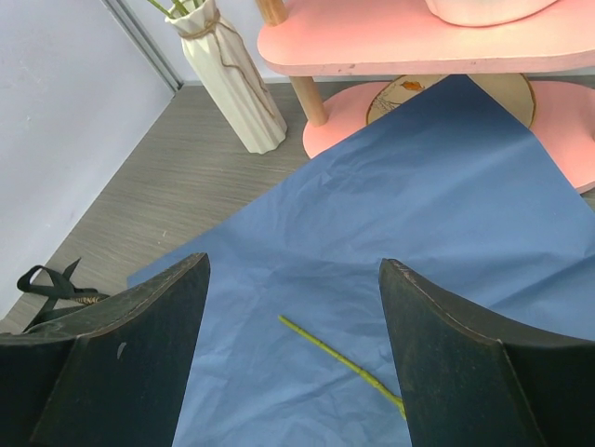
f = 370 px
Compared with the jaws, the vase at (x=216, y=51) is off to the left.
Ignoring sideways offset, the vase at (x=216, y=51) is ahead of the fingertips along the gripper's axis by 39 cm.
With respect to the fingers, the sheet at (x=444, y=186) is located on the right.
